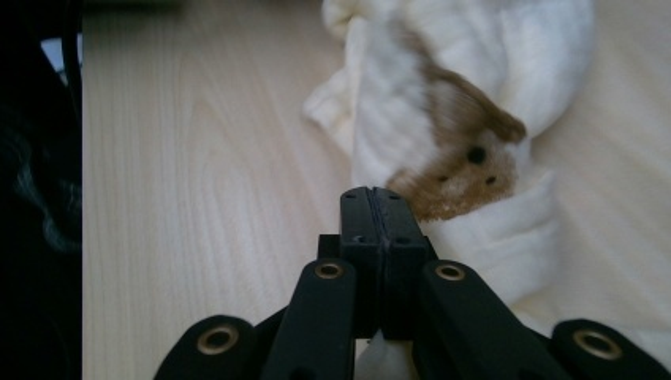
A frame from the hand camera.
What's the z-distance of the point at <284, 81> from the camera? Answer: Close to 7.2 in.
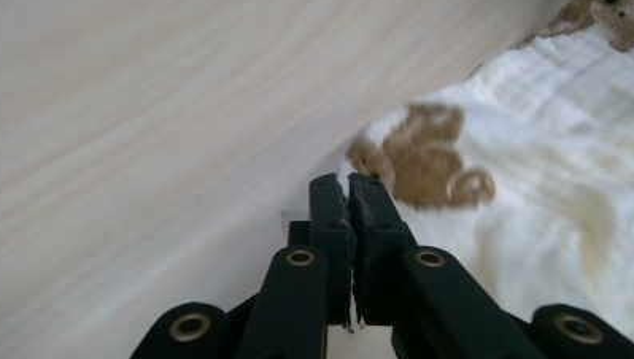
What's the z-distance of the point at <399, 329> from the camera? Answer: Close to 3.0 in.
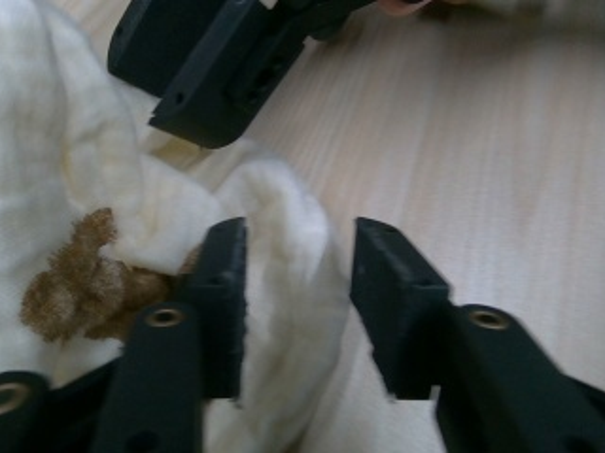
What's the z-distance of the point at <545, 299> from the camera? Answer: Close to 5.3 in.
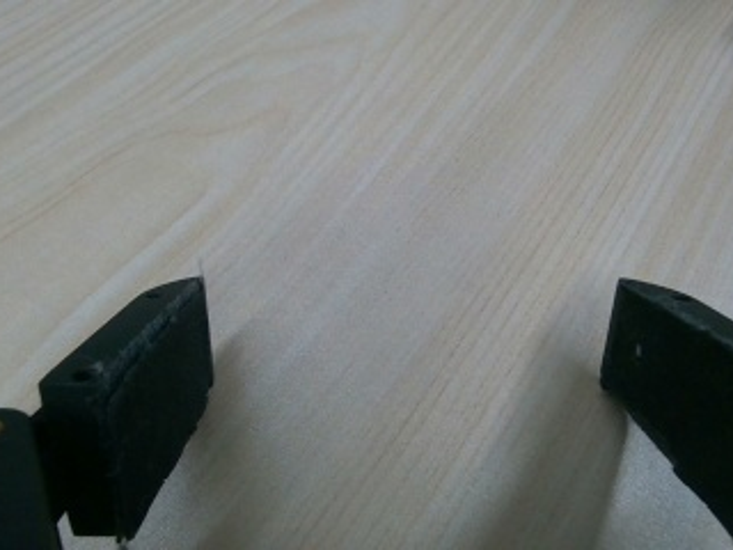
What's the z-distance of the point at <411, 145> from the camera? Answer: Close to 5.2 in.
